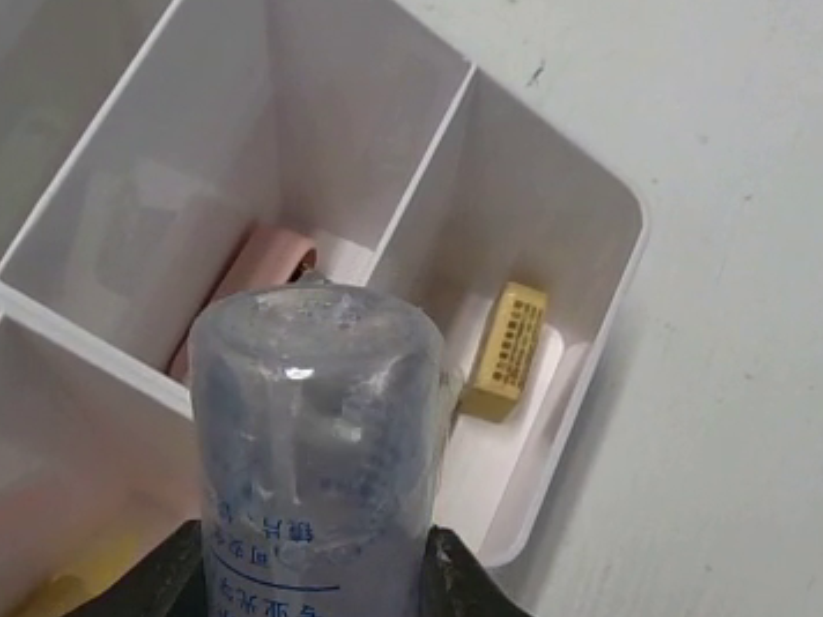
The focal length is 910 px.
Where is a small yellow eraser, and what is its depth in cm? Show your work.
Position in the image: (512, 338)
Edge pixels: (484, 416), (529, 287)
Size in the image = √((529 - 484)² + (416 - 287)²) = 137 px
Real size ≈ 3.6 cm
Distance = focal length × real size / size in the image = 910 × 3.6 / 137 = 23.9 cm
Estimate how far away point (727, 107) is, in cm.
29.5
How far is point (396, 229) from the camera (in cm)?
17.8
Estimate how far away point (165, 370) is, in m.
0.239
